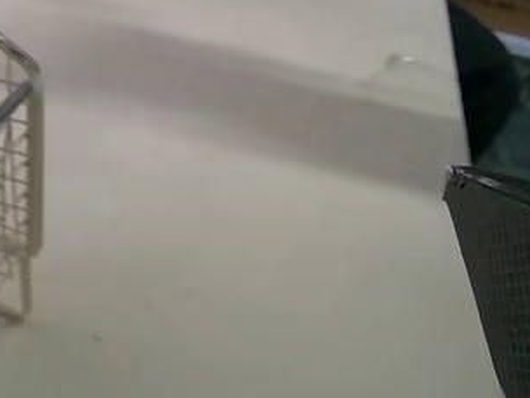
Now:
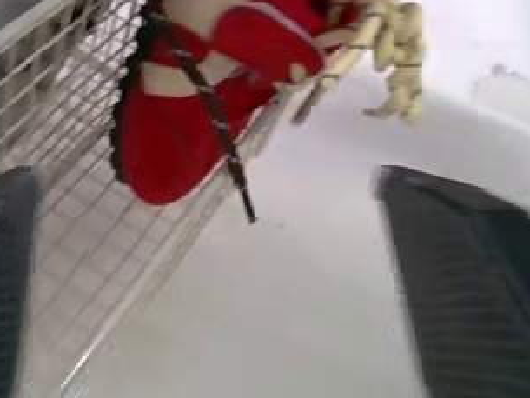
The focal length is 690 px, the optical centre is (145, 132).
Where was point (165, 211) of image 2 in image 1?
out of view
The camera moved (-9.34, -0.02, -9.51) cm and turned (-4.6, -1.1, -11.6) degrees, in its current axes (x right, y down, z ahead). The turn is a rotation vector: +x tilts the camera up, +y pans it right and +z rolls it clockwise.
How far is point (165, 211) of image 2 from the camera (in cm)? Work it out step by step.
Match in image 1: out of view, so can't triangulate
Estimated depth: about 33.2 cm
